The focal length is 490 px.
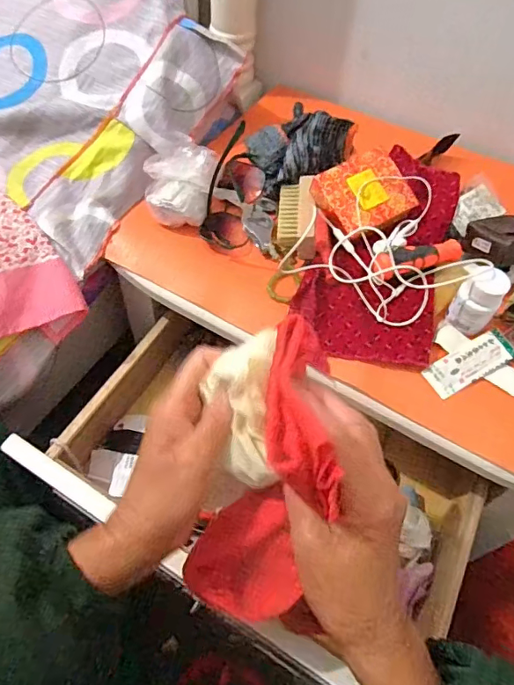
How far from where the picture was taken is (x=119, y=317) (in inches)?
25.92

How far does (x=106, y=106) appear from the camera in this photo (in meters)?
0.524

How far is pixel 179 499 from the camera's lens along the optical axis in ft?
0.942

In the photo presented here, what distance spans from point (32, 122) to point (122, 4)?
17.8cm

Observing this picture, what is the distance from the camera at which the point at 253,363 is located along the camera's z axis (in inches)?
11.36

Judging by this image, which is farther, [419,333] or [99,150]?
[99,150]

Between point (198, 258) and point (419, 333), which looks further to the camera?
point (198, 258)

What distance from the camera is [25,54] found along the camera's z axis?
1.773 ft

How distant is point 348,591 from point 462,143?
0.555 metres

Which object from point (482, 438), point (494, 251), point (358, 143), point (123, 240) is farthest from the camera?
point (358, 143)

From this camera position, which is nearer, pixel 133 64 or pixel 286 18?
pixel 133 64

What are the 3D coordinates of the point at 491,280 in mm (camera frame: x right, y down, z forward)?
(200, -55, 420)

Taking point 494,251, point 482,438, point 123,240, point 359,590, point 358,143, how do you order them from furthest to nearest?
1. point 358,143
2. point 123,240
3. point 494,251
4. point 482,438
5. point 359,590

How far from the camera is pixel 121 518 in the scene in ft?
0.945

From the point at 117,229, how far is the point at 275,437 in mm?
343

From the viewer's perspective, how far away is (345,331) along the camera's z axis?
0.445m

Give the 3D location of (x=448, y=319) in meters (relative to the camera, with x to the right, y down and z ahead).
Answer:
(0.178, -0.024, 0.462)

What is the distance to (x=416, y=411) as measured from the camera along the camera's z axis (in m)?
0.430

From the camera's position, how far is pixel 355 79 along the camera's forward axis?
0.632m

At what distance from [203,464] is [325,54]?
590mm

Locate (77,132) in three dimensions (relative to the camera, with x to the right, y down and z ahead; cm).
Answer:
(-20.1, -23.6, 52.4)

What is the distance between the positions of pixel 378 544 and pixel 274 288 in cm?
26.6

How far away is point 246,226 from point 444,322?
8.65 inches
